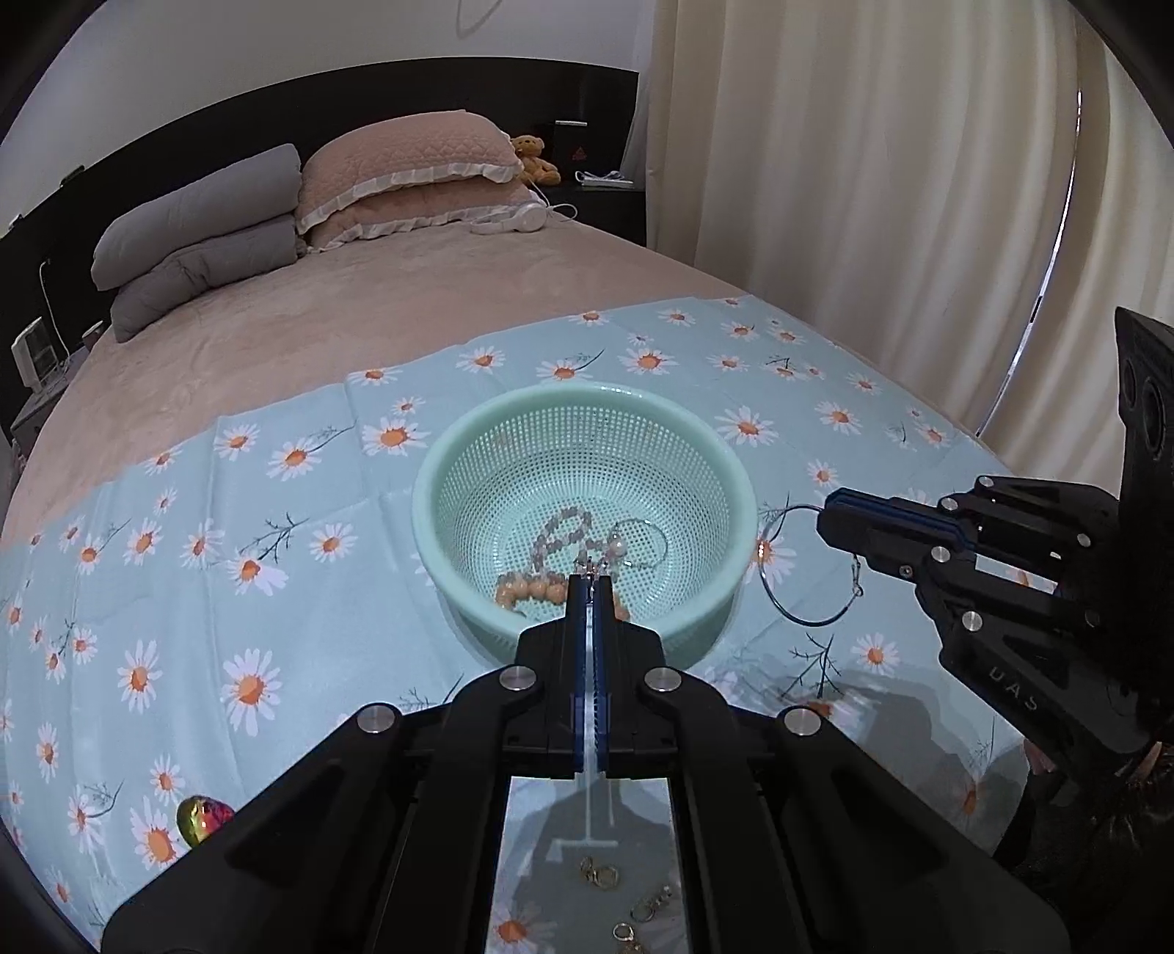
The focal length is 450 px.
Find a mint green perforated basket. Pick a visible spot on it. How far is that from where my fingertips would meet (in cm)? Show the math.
Where the fingertips would meet: pixel (583, 594), depth: about 13.1 cm
Mint green perforated basket: pixel (441, 507), depth: about 27.0 cm
Ahead = object depth - fingertip depth = 27.0 - 13.1 = 13.9 cm
Right of the fingertips: about -8.8 cm
Down from the fingertips: about -1.6 cm
Straight-line distance = sqrt(ahead^2 + right^2 + down^2) = sqrt(13.9^2 + (-8.8)^2 + (-1.6)^2) = 16.5 cm
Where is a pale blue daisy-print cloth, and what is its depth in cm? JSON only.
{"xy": [242, 573], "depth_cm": 26.9}
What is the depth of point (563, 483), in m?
0.365
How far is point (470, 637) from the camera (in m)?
0.269
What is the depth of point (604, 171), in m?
1.591
